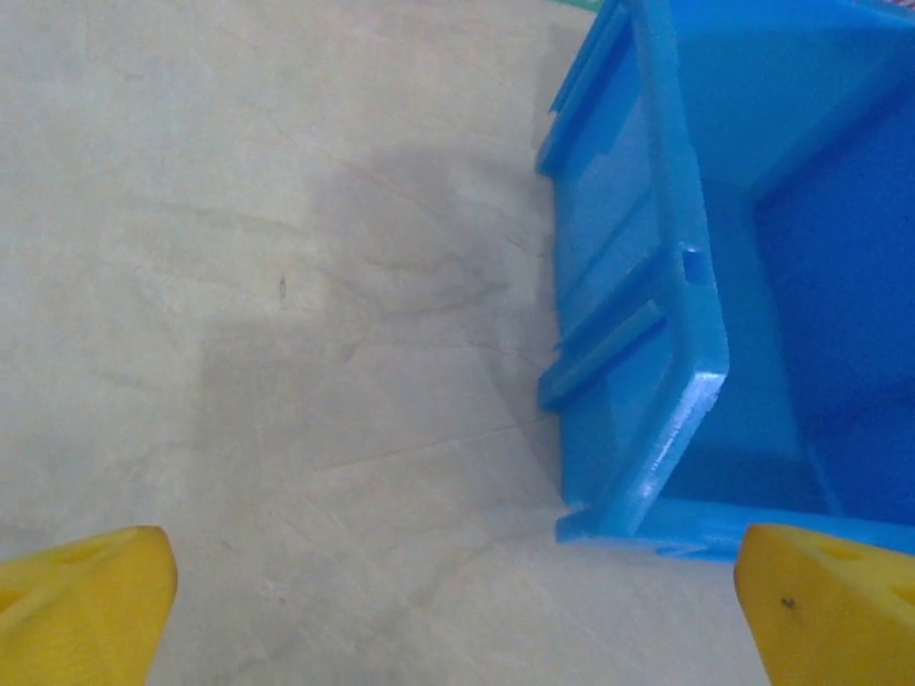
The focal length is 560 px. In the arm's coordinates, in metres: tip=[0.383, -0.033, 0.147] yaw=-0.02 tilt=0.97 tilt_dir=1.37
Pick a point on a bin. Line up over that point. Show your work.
Bin: at (729, 149)
Going straight down, the gripper lands at: (362, 605)
Error right in the image ≈ 0.186 m
Error up in the image ≈ 0.234 m
Image right, in the arm's axes = (cos(yaw), sin(yaw)) = (cos(-0.02), sin(-0.02)) = (1.000, -0.020)
Image up, in the arm's axes = (-sin(yaw), cos(yaw)) = (0.020, 1.000)
Move = error right × image right + error up × image up = 0.186 × (1.000, -0.020) + 0.234 × (0.020, 1.000) = (0.191, 0.230) m
Target = tip + move = (0.383, -0.033) + (0.191, 0.230) = (0.574, 0.197) m
Distance to move = √(0.191² + 0.230²) = 0.299 m
Lined up before moving (within 0.02 m)? 0.299 ≥ 0.02, so no
